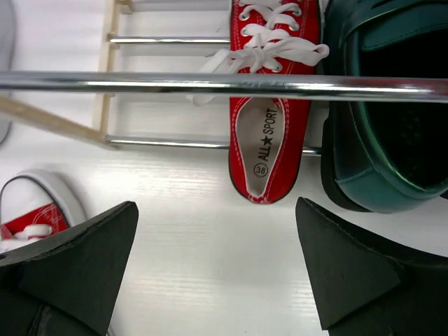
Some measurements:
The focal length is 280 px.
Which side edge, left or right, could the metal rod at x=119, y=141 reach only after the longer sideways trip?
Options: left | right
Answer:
right
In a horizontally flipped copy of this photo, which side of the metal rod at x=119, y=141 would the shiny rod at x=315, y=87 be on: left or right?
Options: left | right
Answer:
left
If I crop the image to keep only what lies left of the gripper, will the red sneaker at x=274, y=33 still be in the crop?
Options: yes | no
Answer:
no
